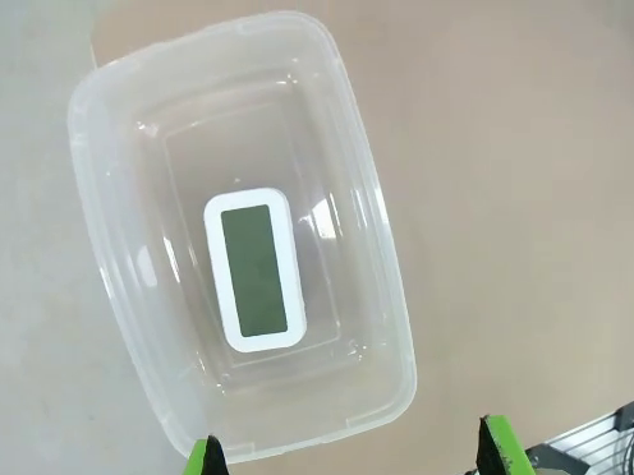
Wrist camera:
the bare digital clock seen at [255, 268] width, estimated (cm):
7.1
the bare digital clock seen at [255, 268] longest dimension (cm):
13.6
